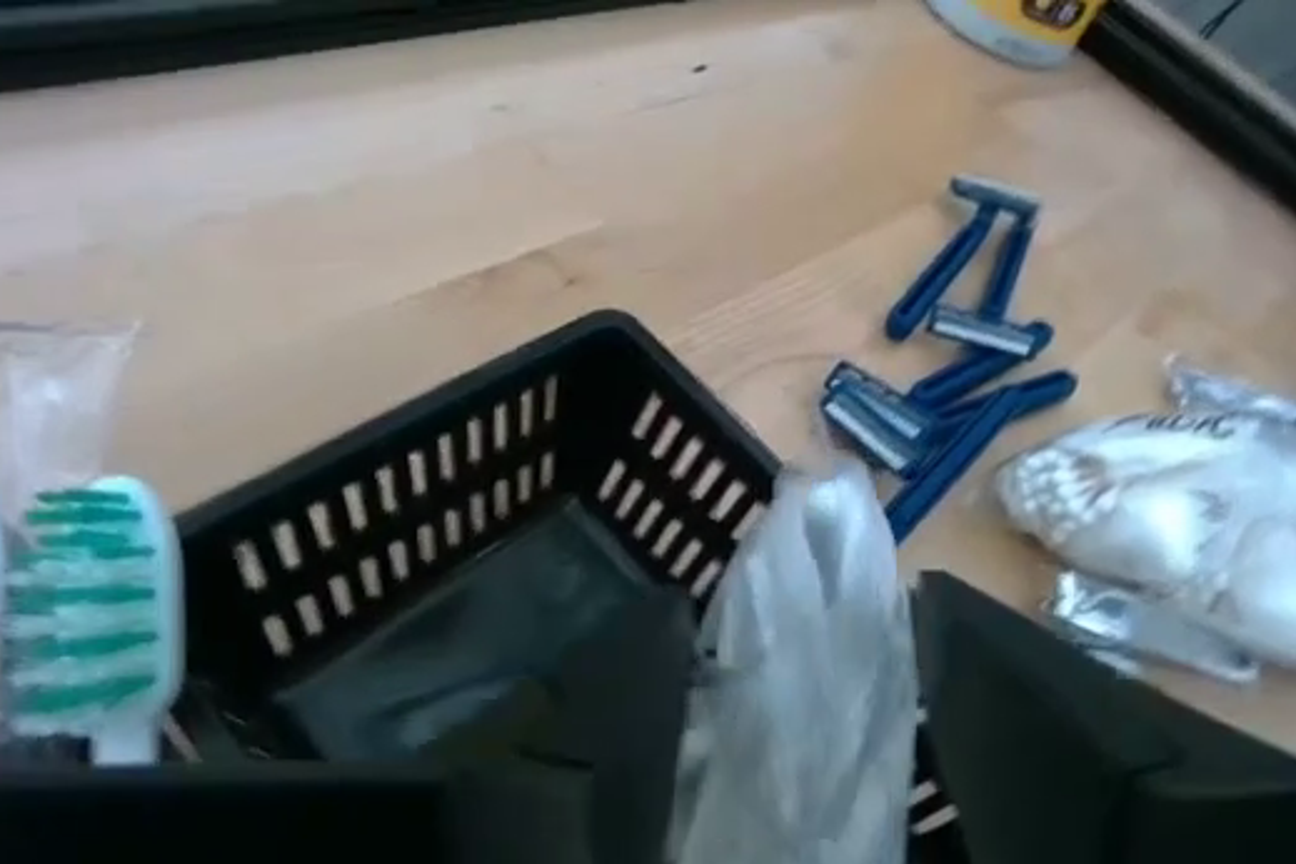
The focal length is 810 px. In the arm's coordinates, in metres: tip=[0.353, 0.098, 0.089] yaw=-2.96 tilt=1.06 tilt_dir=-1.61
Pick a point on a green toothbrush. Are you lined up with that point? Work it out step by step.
Green toothbrush: pixel (93, 628)
Spot straight below the gripper: (750, 649)
Offset right in the picture ≈ -0.086 m
Offset up in the picture ≈ -0.008 m, after correcting for the viewing angle (in raw pixels, the point is above the landing spot)
Picture right, in the arm's axes = (cos(yaw), sin(yaw)) = (cos(-2.96), sin(-2.96)) = (-0.984, -0.181)
Picture up, in the arm's axes = (-sin(yaw), cos(yaw)) = (0.181, -0.984)
Move = offset right × picture right + offset up × picture up = -0.086 × (-0.984, -0.181) + (-0.008) × (0.181, -0.984) = (0.083, 0.023) m
Goal = tip + move = (0.353, 0.098) + (0.083, 0.023) = (0.436, 0.121) m
Length of the move = √(0.083² + 0.023²) = 0.086 m
Lined up (within 0.02 m)? 0.086 ≥ 0.02, so no
